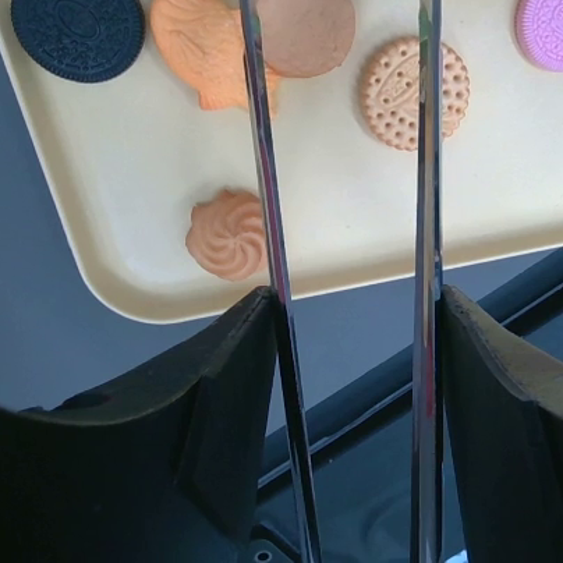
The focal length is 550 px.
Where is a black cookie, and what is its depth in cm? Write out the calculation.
Position in the image: (75, 17)
Edges: (11, 18), (144, 18)
Apparent span = 144 - 11 = 133 px
Physical span ≈ 4.7 cm
Depth = focal length · physical span / apparent span = 550 · 4.7 / 133 = 19.4 cm
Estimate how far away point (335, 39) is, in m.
0.22
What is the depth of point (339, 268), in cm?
26.8
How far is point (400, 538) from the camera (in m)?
0.34
